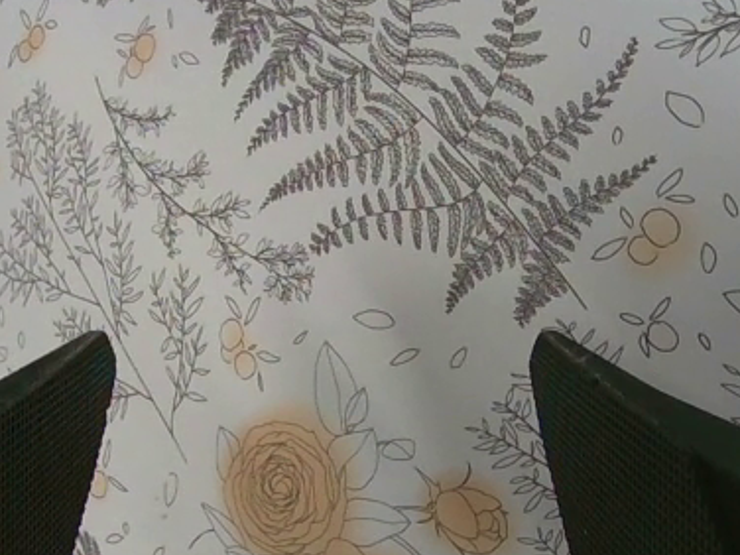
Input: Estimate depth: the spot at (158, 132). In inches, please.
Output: around 10.0 in
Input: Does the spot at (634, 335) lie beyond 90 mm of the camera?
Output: yes
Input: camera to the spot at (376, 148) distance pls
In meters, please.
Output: around 0.213 m
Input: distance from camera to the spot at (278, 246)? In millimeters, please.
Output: around 227 mm
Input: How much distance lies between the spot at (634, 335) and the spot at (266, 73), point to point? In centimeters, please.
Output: around 13.0 cm
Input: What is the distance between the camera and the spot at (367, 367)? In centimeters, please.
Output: around 21.1 cm
